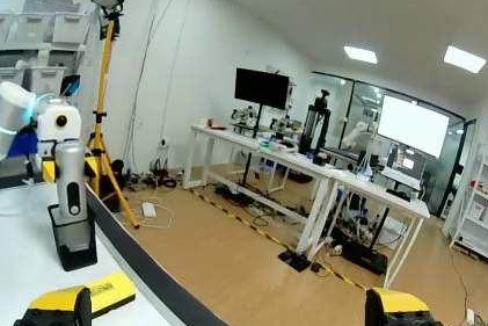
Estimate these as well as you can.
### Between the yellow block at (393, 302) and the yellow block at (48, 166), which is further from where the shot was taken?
yellow block at (48, 166)

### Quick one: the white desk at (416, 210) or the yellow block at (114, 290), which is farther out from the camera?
white desk

